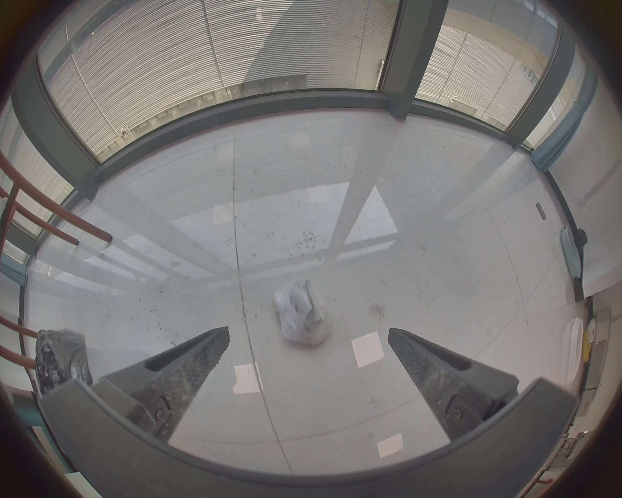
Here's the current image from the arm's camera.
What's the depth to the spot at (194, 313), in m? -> 0.289
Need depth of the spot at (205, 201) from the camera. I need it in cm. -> 38.9
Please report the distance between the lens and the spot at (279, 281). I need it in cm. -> 32.1
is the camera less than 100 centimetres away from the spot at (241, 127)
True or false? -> True.
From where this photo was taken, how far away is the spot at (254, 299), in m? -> 0.306
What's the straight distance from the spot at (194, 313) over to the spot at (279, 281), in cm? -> 19.4
